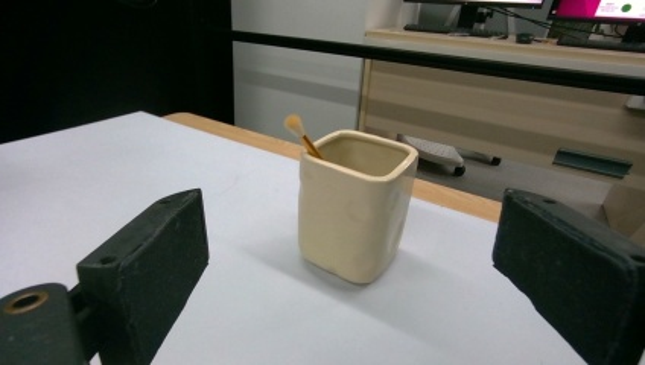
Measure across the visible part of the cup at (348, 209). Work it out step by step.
True span ~ 12.7 cm
Edges: (335, 273), (364, 133)
Span in the image = sqrt((364 - 335)**2 + (273 - 133)**2) = 143 px
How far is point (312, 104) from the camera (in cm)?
167.1
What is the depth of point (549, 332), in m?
0.253
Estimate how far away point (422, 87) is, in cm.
137.5
